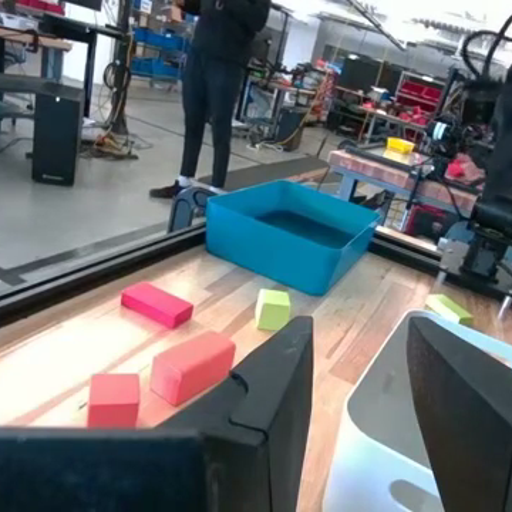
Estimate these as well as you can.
Left/right offset of the blue tray at pixel [288, 235] with respect to the end effector? -> Left: 57 mm
Left/right offset of the white tray at pixel [380, 410] with respect to the end effector? -> Right: 35 mm
in gripper frame, up/down to the white tray at pixel [380, 410]? -> Down: 200 mm
Depth to the white tray at pixel [380, 410], please. -> 394 mm
